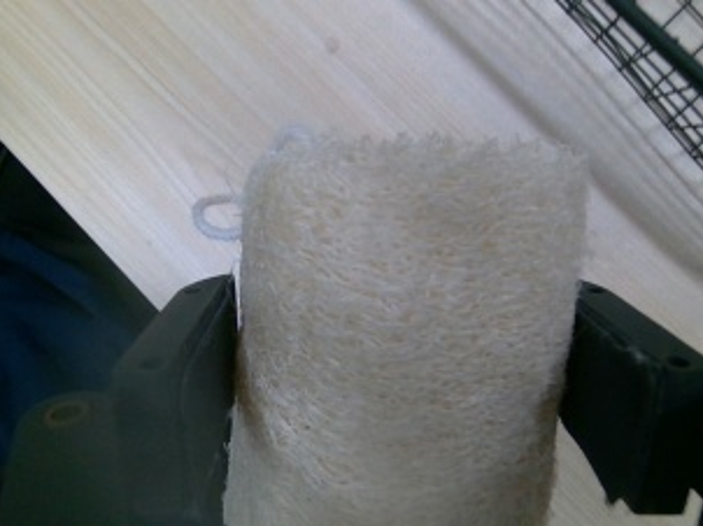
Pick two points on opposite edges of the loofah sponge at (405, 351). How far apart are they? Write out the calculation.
Real size: about 5.4 cm
Edges: (242, 341), (565, 362)
Apparent size = sqrt((565 - 242)^2 + (362 - 341)^2) = 324 px
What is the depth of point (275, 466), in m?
0.083
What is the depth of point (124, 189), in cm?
24.8
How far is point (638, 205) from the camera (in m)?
0.183
